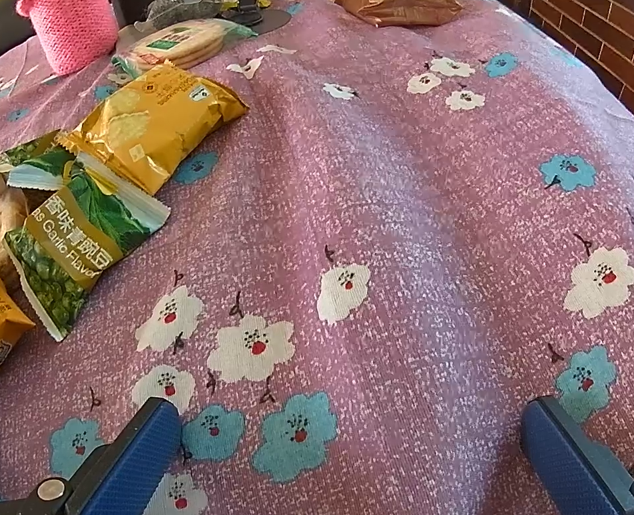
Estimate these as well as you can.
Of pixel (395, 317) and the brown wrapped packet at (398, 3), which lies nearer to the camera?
In the comparison between pixel (395, 317) and the brown wrapped packet at (398, 3), the closer to the camera is pixel (395, 317).
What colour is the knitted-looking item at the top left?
Bright pink
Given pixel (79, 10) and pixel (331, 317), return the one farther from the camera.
Given pixel (79, 10) and pixel (331, 317), the farther one from the lens is pixel (79, 10).
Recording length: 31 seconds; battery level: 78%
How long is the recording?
The recording is 31 seconds long.
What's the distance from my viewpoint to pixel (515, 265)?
Seen from the camera, pixel (515, 265) lies at a depth of 12.6 centimeters.
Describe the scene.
A surface is covered with a wrinkled pinkish-purple cloth printed with white and blue flowers. Several snack packets lie on the left, including a green one and a golden yellow one, with a pink item and other things further back. Two blue gripper fingers show at the bottom, and there is a brick pattern at the top right.
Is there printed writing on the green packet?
Yes, there is.
